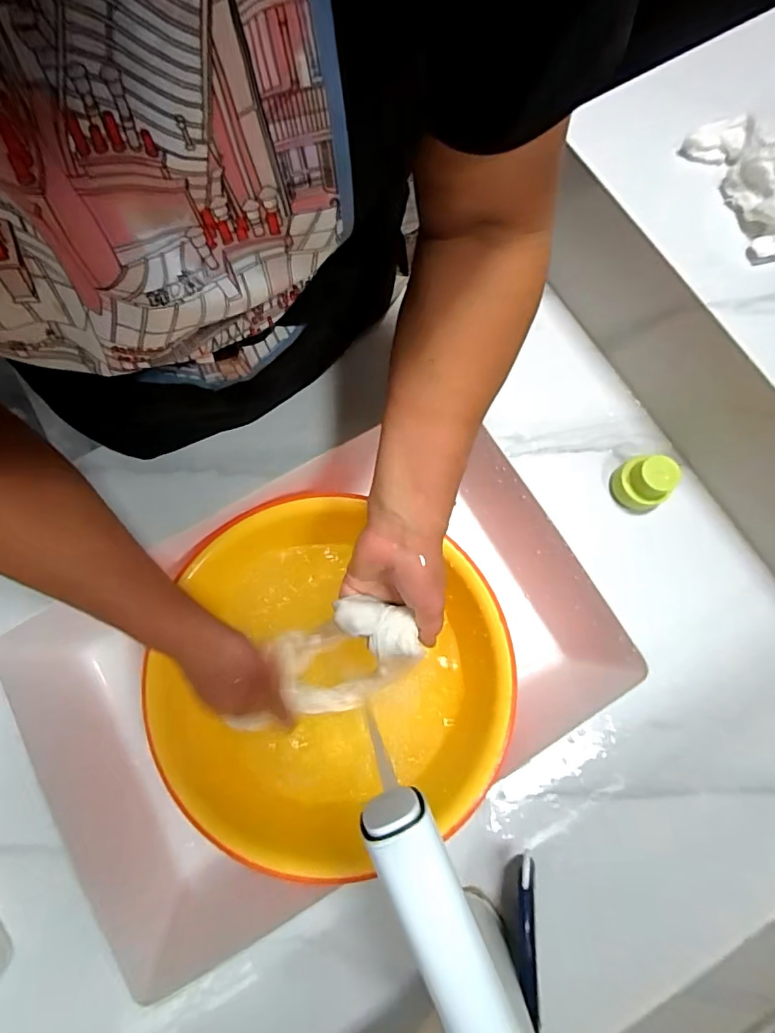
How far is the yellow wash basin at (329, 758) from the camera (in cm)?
48.0
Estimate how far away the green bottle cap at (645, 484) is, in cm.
44.7
